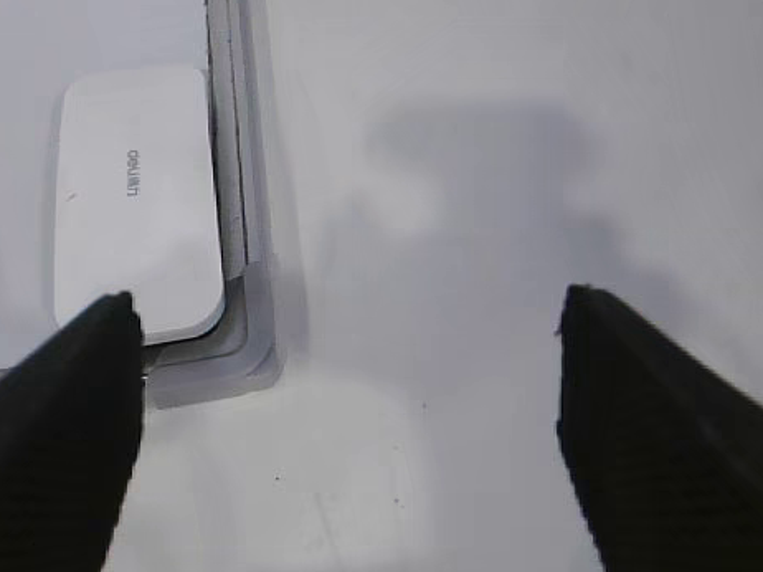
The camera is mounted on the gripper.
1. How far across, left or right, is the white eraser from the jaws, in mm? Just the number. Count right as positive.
-78
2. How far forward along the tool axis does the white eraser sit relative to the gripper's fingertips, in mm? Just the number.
179
